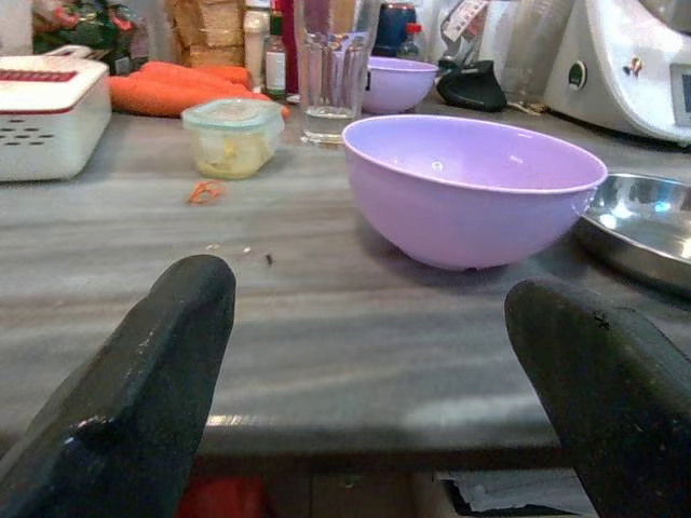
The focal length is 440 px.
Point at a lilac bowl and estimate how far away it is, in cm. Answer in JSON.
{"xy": [470, 191], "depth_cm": 18.7}
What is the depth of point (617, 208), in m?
0.30
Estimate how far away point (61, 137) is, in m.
0.29
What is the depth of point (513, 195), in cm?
18.4
